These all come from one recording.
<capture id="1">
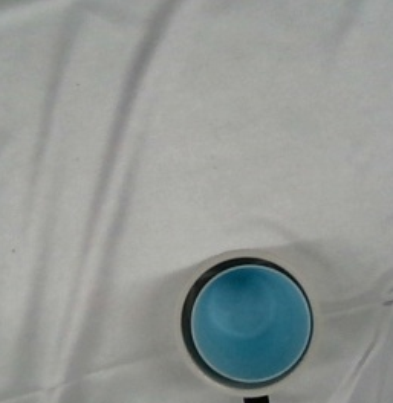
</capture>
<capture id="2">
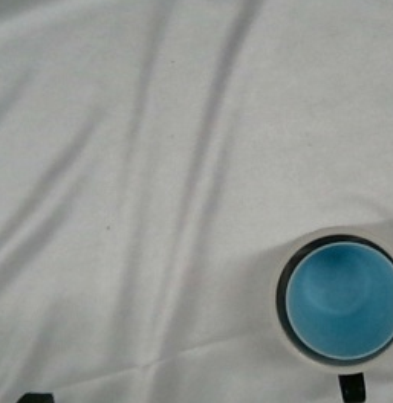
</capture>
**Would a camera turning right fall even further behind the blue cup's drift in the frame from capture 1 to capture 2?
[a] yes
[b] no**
b

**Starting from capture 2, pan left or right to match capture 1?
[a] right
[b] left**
a

